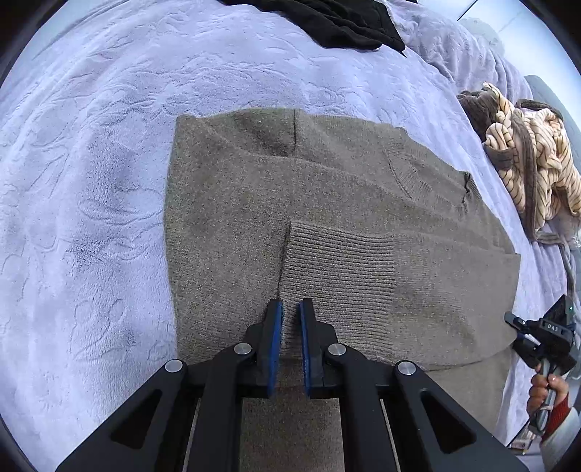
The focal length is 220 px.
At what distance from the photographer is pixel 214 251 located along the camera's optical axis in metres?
0.112

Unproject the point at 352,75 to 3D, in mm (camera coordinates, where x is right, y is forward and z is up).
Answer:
(73, 204, 204)

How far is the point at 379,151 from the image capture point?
0.165m

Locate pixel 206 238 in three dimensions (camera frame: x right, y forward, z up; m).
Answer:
(-0.045, 0.112, 0.004)

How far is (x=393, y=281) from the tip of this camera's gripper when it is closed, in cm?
6.7

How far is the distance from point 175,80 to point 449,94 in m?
0.562

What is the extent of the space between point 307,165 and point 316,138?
0.026 meters

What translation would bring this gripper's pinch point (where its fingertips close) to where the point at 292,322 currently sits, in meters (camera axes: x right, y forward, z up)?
(0.001, -0.019, -0.005)

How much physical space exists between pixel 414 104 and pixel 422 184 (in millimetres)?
156

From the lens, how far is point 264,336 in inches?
3.32

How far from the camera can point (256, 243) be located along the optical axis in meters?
0.120

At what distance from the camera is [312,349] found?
0.078m

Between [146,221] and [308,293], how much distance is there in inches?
4.04

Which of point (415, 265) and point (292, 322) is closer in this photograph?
point (292, 322)

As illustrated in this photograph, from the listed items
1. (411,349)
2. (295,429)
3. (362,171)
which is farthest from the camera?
(362,171)

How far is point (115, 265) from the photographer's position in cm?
9.8

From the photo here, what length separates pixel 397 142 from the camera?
6.95 inches

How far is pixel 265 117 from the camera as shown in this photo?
139mm

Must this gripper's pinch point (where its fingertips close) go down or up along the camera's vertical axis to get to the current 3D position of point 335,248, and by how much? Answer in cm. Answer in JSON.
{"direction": "up", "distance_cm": 3.3}

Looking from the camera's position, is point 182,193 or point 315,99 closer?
point 182,193

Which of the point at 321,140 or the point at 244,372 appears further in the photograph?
the point at 321,140

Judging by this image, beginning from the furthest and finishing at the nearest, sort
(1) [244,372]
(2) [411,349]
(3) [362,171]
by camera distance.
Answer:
(3) [362,171] > (2) [411,349] > (1) [244,372]

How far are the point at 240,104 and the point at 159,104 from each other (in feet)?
0.216

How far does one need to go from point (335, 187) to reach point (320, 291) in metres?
0.068

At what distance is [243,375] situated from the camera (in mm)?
66

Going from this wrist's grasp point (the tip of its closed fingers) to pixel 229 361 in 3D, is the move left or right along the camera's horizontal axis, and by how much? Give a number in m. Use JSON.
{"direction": "left", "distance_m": 0.021}

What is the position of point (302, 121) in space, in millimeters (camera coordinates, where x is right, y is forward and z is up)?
(8, 146, 91)
